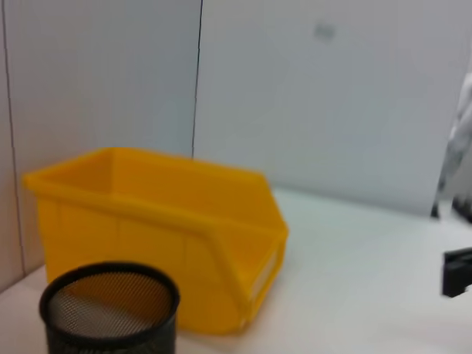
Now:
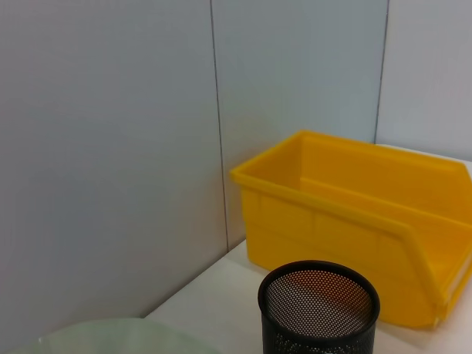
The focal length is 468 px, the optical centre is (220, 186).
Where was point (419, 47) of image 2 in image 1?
[226, 79]
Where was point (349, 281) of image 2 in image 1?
[150, 280]
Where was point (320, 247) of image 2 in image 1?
[126, 257]
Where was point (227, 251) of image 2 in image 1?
[23, 276]
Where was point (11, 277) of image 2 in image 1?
out of view
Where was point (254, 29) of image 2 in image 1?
[54, 27]
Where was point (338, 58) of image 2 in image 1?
[150, 78]
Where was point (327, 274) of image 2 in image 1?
[127, 276]
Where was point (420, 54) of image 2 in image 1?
[228, 86]
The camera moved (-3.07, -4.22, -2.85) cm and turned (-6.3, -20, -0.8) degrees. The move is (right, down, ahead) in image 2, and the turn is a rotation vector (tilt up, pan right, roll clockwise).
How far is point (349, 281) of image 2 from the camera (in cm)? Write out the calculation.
Same point in image 1: (150, 280)
Lens distortion: small
Corrected for the turn = (150, 280) rotated by (6.3, 20, 0.8) degrees = (314, 228)
Disparity in y = 228 - 281 = -53 px
Pixels from centre = 228 - 186 = 42 px
Depth = (focal length × move down - pixels from centre × move ahead) / disparity = (468 × (-4.22) - 42 × (-2.85)) / (-53) = (-1974.96 - (-119.7)) / (-53) = -1855.26 / (-53) = 35.0 cm
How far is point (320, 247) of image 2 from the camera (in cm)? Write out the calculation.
Same point in image 1: (126, 257)
Lens distortion: small
Corrected for the turn = (126, 257) rotated by (6.3, 20, 0.8) degrees = (291, 204)
Disparity in y = 204 - 247 = -43 px
Pixels from centre = 204 - 186 = 18 px
Depth = (focal length × move down - pixels from centre × move ahead) / disparity = (468 × (-4.22) - 18 × (-2.85)) / (-43) = (-1974.96 - (-51.3)) / (-43) = -1923.66 / (-43) = 44.7 cm
